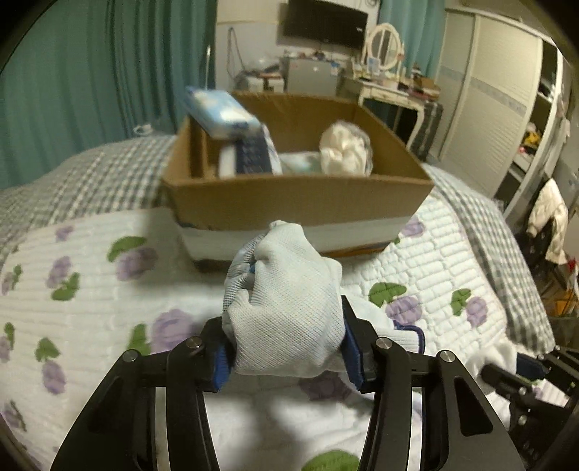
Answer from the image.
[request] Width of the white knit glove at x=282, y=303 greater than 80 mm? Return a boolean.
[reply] False
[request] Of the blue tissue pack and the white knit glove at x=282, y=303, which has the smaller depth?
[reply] The white knit glove
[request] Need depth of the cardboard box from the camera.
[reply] About 167 mm
